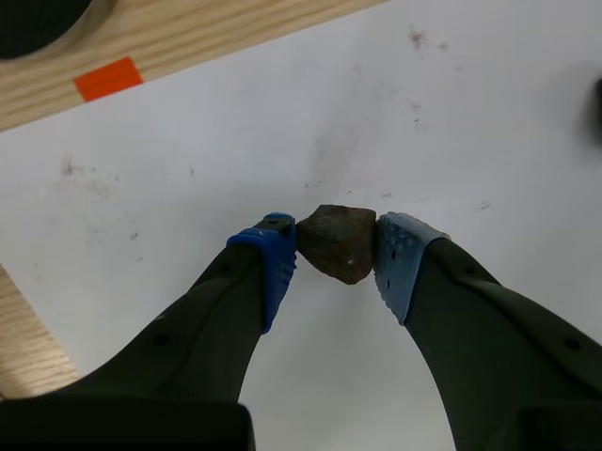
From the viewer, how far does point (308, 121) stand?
0.399 feet

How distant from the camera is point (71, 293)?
0.472 ft

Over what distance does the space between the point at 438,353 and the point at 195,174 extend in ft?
0.315

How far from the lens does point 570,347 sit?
2.83 inches

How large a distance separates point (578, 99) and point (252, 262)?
0.393 feet

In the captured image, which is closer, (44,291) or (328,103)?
(328,103)

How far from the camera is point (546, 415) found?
0.168 ft

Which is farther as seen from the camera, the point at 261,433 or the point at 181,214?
the point at 261,433

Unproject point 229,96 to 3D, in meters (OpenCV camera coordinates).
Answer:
(-0.024, -0.043, 0.118)

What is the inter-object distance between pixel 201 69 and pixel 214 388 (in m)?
0.092

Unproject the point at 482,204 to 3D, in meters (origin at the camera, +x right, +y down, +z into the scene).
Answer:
(0.066, -0.010, 0.136)

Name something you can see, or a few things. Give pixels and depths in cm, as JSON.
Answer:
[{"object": "brown mineral", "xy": [340, 235], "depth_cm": 12.2}, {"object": "white paper", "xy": [451, 113], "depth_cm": 12.2}]

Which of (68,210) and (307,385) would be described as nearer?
(68,210)

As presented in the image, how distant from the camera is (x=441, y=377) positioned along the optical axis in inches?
4.07

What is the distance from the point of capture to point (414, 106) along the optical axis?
0.121 m

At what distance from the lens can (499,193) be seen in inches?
5.28

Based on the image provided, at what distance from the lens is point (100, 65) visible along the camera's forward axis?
0.112 meters

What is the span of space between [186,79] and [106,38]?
0.083 ft
